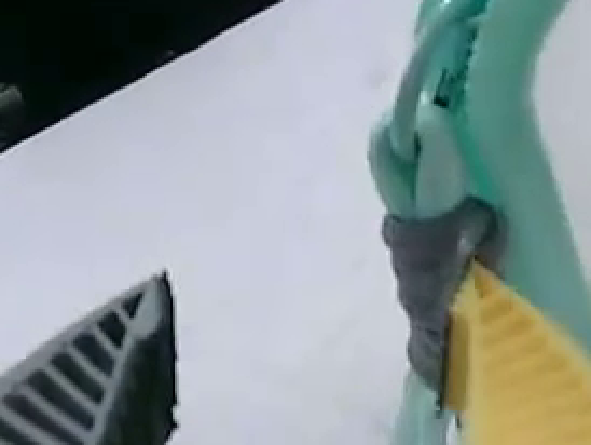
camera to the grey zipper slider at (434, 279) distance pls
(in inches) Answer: 5.8
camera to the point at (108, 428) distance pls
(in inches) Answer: 4.1
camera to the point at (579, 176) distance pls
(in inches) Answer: 13.9
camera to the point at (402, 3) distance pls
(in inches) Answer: 18.3
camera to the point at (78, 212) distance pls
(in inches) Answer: 17.6
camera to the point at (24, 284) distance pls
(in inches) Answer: 16.8
